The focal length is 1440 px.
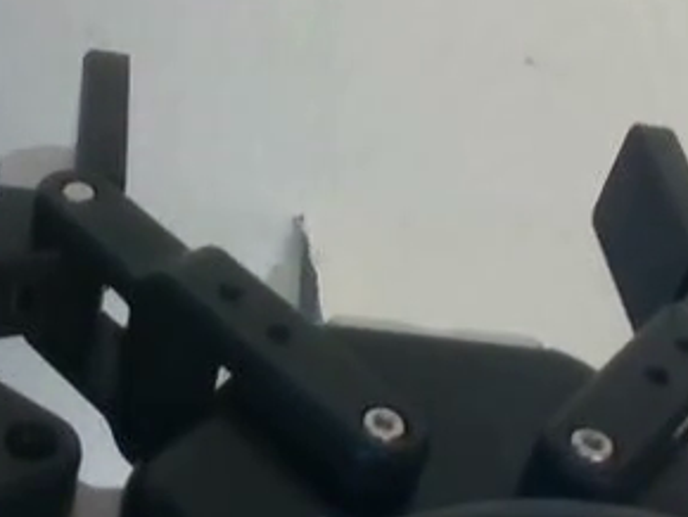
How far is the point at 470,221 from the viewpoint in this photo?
56.6 cm

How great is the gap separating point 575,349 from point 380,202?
0.120 metres

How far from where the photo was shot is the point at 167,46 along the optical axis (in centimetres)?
49.7

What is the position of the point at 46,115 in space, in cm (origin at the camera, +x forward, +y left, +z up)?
(50.7, 10.5, 5.1)

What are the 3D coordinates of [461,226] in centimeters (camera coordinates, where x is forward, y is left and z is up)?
(56.7, -4.5, 1.2)

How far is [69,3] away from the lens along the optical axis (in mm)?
481

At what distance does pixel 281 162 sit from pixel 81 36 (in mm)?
90

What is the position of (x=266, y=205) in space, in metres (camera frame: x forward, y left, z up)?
(0.547, 0.029, 0.020)

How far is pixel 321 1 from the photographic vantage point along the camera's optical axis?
49.6 centimetres

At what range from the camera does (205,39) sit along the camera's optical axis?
498mm

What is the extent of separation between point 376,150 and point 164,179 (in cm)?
7.9

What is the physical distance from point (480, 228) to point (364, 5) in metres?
0.112

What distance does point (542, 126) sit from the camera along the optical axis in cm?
54.3

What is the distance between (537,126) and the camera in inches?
21.36

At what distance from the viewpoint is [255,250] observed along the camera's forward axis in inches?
22.03

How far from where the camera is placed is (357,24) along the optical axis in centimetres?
50.4
